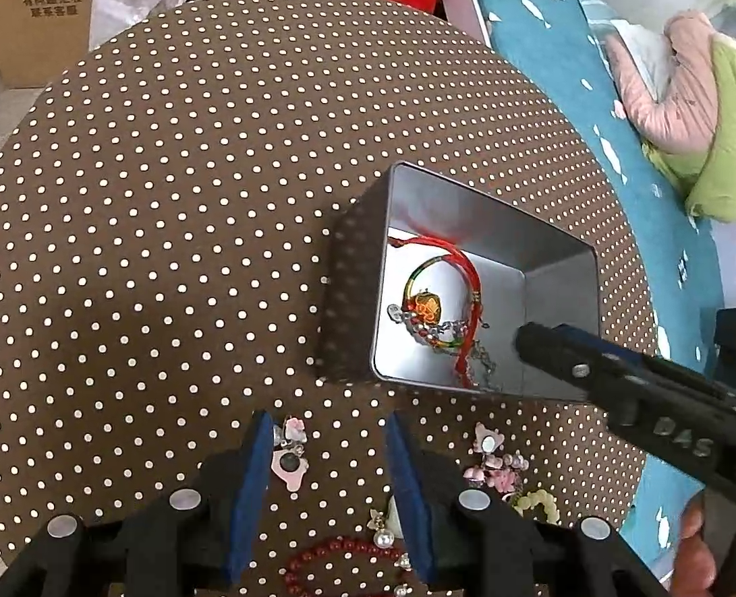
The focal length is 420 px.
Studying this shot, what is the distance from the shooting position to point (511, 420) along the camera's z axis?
25.1cm

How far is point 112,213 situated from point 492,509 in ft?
0.67

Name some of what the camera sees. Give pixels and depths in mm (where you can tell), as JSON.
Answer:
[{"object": "brown polka-dot table", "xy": [166, 262], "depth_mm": 184}, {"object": "red bead bracelet", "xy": [342, 579]}, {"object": "silver tin box", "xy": [490, 225], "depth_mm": 218}, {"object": "blue bed", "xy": [564, 60], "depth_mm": 929}, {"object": "cream bead bracelet", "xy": [538, 501]}, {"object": "amber bead", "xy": [430, 306], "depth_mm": 230}]

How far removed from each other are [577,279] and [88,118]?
0.30 meters

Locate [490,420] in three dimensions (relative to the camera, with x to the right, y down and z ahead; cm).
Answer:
(7.8, 7.6, 24.4)

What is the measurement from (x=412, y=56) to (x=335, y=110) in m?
0.10

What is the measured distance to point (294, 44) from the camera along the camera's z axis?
9.45 inches

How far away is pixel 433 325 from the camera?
9.21 inches

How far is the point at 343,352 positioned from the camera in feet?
0.57

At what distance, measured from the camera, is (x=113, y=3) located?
0.53 m

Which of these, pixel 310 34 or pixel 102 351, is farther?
pixel 310 34

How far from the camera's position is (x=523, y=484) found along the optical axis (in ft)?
0.81

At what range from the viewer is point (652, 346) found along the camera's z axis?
346mm

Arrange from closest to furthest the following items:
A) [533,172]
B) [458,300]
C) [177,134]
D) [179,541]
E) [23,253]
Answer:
[179,541] < [23,253] < [177,134] < [458,300] < [533,172]

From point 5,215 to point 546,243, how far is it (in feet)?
0.98

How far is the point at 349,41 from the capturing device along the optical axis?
0.26 metres

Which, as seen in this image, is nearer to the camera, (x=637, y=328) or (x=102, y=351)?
(x=102, y=351)

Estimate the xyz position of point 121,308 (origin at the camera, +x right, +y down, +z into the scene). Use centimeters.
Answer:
(-11.6, 0.4, 17.1)
